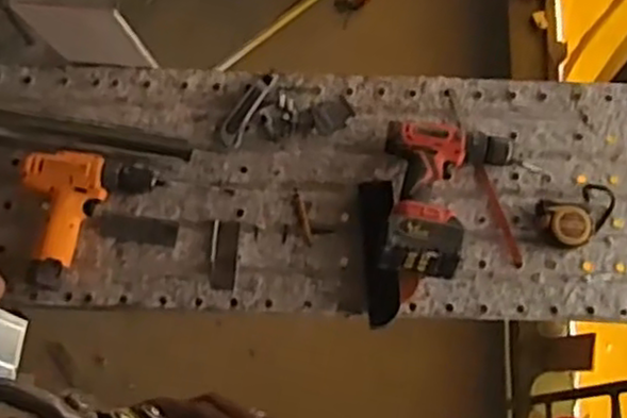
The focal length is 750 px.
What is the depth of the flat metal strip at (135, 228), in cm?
110.8
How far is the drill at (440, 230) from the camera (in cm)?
109.9
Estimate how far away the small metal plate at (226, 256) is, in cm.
110.5
